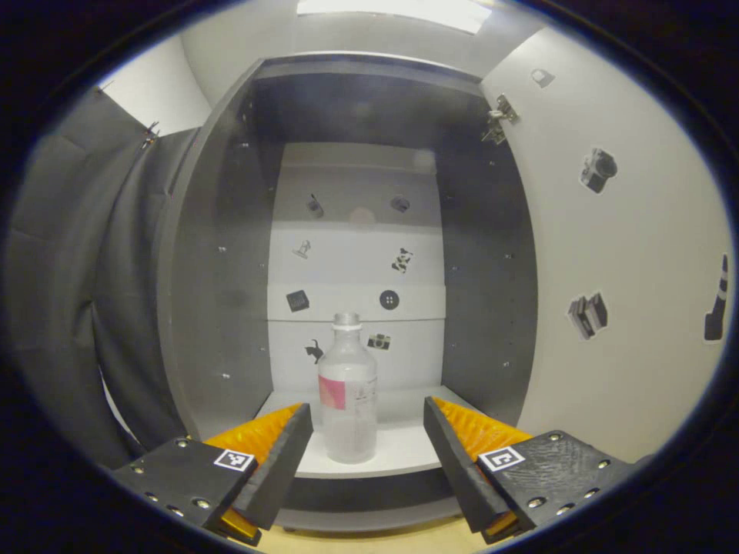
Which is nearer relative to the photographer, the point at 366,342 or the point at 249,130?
the point at 249,130

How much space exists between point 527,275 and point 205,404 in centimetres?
39.6

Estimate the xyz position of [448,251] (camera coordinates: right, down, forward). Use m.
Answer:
(0.169, -0.063, 0.507)

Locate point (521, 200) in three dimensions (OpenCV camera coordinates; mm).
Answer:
(195, -112, 258)

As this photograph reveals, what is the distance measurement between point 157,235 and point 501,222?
0.990 metres

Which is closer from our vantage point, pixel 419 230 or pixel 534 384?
pixel 534 384

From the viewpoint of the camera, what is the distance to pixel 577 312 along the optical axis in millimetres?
169

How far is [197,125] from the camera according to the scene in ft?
2.355

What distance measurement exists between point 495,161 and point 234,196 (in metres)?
0.383

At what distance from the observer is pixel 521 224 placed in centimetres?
26.5

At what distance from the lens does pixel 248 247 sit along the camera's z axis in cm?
35.5

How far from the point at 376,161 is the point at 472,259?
14.50 inches

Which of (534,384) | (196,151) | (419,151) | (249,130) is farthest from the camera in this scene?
(419,151)

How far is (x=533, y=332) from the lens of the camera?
9.39 inches

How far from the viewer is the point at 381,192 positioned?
544mm

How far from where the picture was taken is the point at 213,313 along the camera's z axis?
0.233 m

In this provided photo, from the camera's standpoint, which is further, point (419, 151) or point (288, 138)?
point (419, 151)

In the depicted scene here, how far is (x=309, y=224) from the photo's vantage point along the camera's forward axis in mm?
512

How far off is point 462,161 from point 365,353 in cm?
44.0

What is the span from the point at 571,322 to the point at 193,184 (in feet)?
1.277

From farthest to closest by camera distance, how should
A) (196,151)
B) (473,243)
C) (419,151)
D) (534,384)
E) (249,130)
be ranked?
1. (419,151)
2. (473,243)
3. (249,130)
4. (534,384)
5. (196,151)

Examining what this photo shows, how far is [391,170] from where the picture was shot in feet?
1.828

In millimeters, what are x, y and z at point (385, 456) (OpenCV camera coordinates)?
(21, 258, 233)
